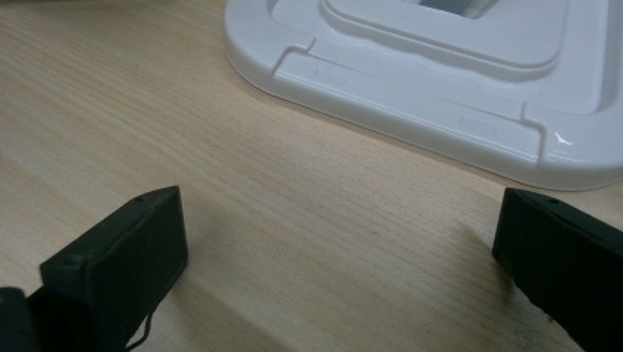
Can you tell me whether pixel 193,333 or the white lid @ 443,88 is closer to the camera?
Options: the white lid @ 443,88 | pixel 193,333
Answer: pixel 193,333
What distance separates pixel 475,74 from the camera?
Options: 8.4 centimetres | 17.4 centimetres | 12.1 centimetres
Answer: 12.1 centimetres
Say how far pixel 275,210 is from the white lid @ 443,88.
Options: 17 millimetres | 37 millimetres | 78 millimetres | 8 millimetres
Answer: 78 millimetres
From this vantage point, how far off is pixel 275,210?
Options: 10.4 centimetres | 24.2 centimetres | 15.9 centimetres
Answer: 10.4 centimetres
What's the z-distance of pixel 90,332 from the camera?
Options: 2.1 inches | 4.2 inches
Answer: 2.1 inches
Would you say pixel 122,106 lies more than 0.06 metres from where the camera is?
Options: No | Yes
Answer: Yes
